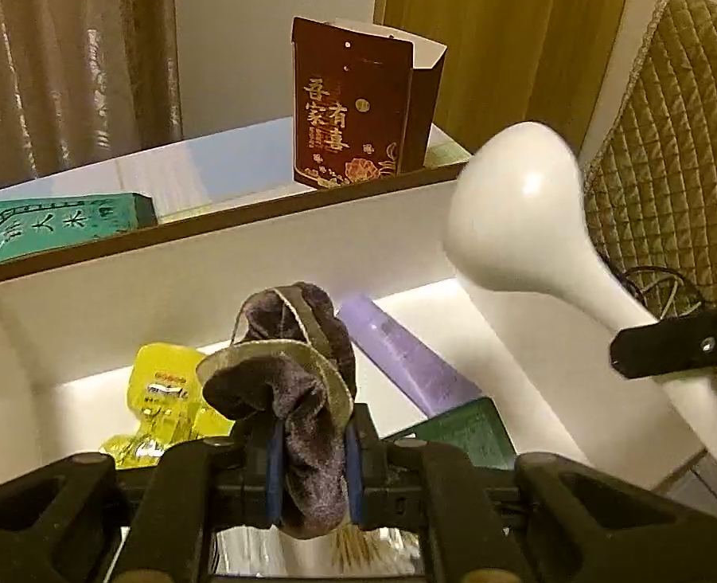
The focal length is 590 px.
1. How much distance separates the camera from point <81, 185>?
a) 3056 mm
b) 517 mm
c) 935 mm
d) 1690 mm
b) 517 mm
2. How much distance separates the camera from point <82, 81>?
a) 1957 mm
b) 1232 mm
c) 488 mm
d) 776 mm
b) 1232 mm
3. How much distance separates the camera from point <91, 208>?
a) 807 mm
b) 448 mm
b) 448 mm
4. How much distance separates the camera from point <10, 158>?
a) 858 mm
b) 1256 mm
b) 1256 mm
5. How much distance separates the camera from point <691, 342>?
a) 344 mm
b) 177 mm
b) 177 mm
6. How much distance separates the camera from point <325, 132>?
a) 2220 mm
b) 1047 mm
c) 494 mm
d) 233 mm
c) 494 mm
